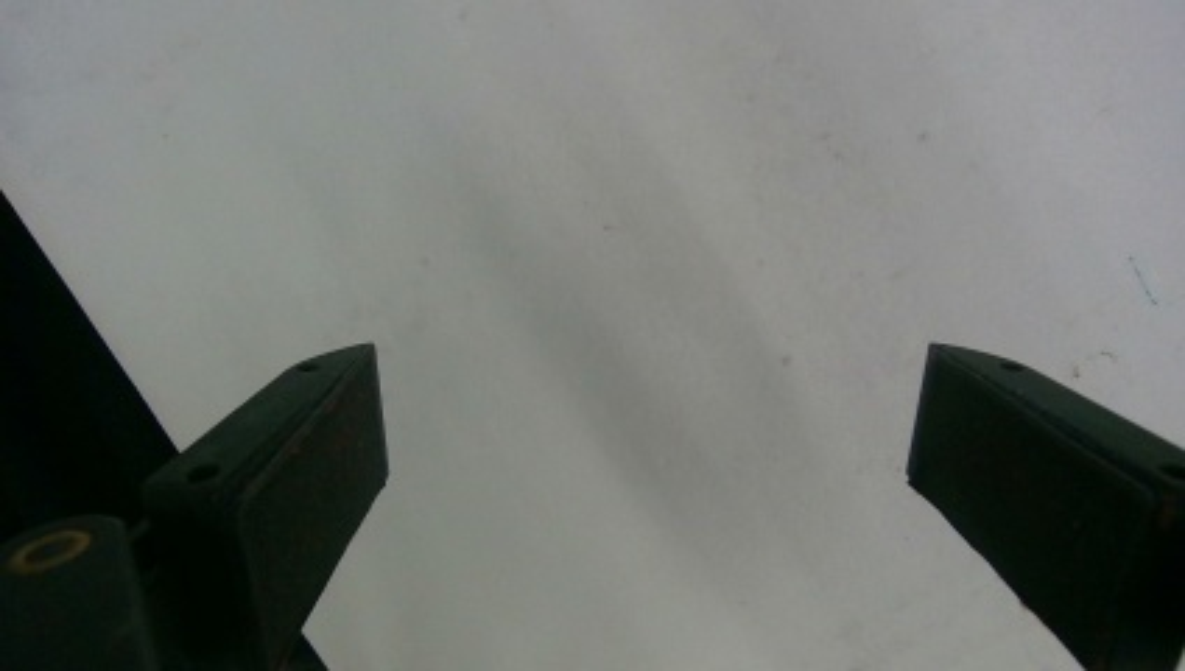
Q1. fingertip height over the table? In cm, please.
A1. approx. 5.1 cm

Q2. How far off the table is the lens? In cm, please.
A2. approx. 16.1 cm

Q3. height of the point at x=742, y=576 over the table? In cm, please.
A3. approx. 0.0 cm

